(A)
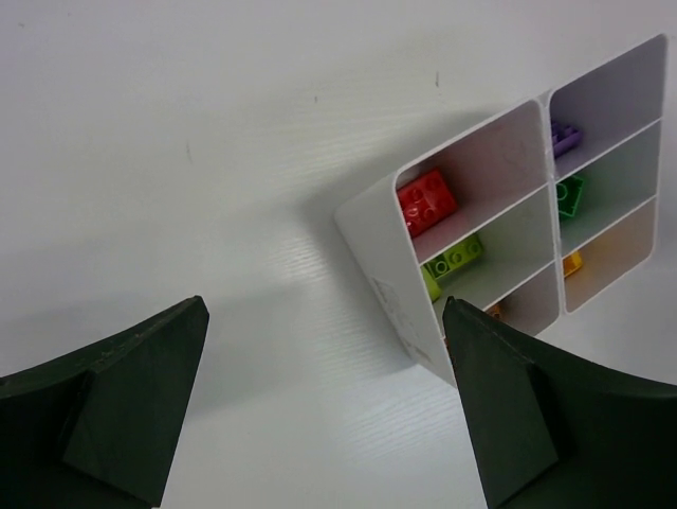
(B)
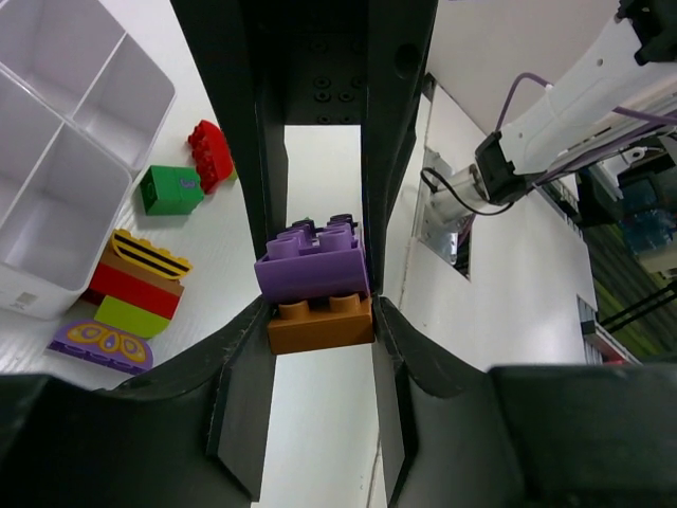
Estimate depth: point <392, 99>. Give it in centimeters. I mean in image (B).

12.7 centimeters.

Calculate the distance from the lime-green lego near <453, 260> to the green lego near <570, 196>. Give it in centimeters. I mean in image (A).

10.5 centimeters.

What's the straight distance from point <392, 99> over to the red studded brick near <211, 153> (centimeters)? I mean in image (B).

29.2 centimeters.

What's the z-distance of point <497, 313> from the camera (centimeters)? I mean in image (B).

66.0 centimeters.

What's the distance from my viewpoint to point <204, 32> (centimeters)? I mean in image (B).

12.0 centimeters.

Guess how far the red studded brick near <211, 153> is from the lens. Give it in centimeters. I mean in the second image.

38.2 centimeters.

